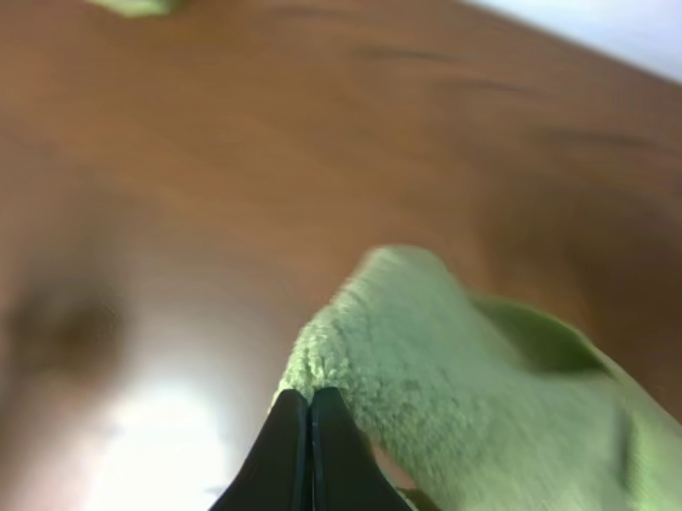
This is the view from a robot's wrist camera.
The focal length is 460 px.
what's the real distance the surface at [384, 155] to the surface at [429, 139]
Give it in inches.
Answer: Approximately 1.9 in
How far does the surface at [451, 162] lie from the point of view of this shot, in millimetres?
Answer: Approximately 463 mm
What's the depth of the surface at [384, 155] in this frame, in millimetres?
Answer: Approximately 471 mm
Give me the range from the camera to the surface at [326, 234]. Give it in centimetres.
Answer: Approximately 46.1 cm
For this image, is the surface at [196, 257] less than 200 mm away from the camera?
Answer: Nope
